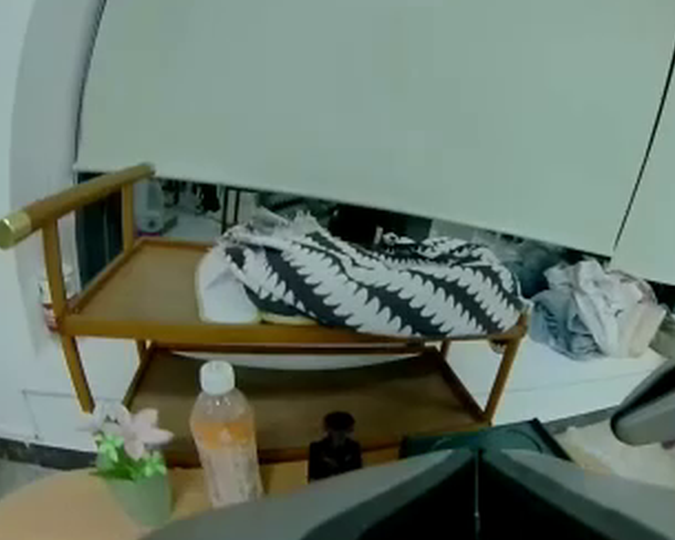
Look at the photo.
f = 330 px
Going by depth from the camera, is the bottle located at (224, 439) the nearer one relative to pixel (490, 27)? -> yes
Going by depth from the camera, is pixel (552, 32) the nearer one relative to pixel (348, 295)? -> no
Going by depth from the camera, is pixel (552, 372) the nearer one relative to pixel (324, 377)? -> no
